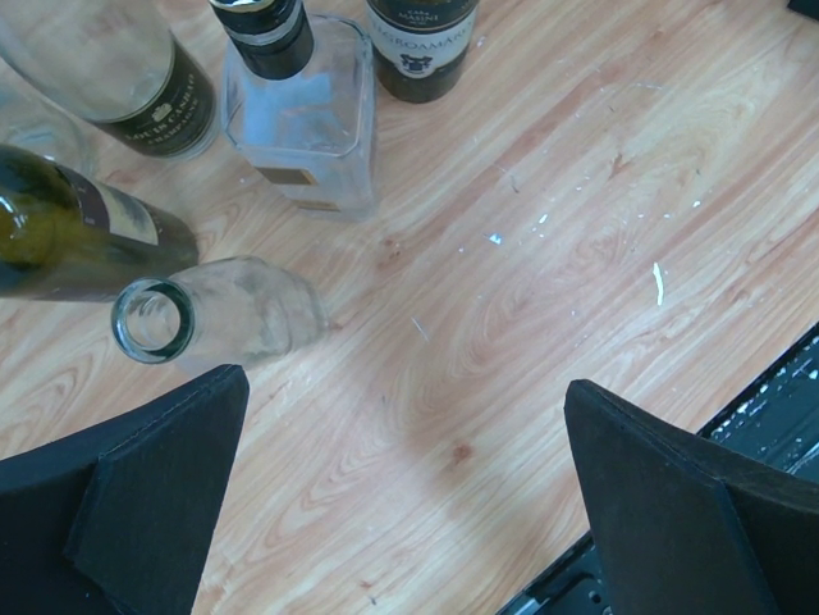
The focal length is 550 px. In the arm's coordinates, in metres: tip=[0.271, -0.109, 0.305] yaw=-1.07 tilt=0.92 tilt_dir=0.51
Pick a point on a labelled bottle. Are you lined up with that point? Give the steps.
Labelled bottle: pixel (14, 229)
Spot straight below the gripper: (412, 354)
Gap right in the picture ≈ -0.178 m
Gap up in the picture ≈ 0.056 m
Picture right, in the arm's axes = (cos(yaw), sin(yaw)) = (cos(-1.07), sin(-1.07)) = (0.480, -0.877)
Picture up, in the arm's axes = (-sin(yaw), cos(yaw)) = (0.877, 0.480)
Move = gap right × picture right + gap up × picture up = -0.178 × (0.480, -0.877) + 0.056 × (0.877, 0.480) = (-0.036, 0.183) m
New position = tip + move = (0.271, -0.109) + (-0.036, 0.183) = (0.235, 0.074) m
Length of the move = √((-0.036)² + 0.183²) = 0.187 m
Lined up (within 0.02 m)? 0.187 ≥ 0.02, so no
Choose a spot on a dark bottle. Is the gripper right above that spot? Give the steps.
Dark bottle: pixel (421, 28)
Spot straight below the gripper: (412, 354)
Gap right in the picture ≈ 0.003 m
Gap up in the picture ≈ 0.192 m
Picture right, in the arm's axes = (cos(yaw), sin(yaw)) = (cos(-1.07), sin(-1.07)) = (0.480, -0.877)
Picture up, in the arm's axes = (-sin(yaw), cos(yaw)) = (0.877, 0.480)
Move = gap right × picture right + gap up × picture up = 0.003 × (0.480, -0.877) + 0.192 × (0.877, 0.480) = (0.170, 0.090) m
New position = tip + move = (0.271, -0.109) + (0.170, 0.090) = (0.441, -0.019) m
Length of the move = √(0.170² + 0.090²) = 0.192 m
Lined up (within 0.02 m)? 0.192 ≥ 0.02, so no
